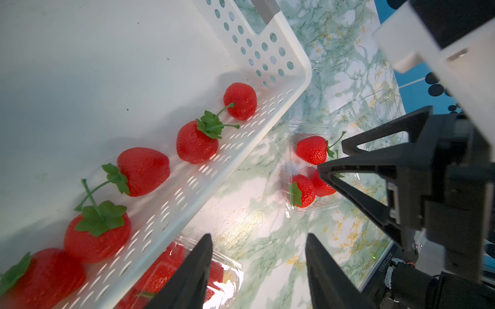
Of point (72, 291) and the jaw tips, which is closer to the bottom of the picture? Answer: point (72, 291)
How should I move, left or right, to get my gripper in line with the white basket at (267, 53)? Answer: right
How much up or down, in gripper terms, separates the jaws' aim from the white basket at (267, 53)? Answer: 0.087 meters up
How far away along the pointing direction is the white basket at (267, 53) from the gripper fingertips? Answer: 0.142 meters
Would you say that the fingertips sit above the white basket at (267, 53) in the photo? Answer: no
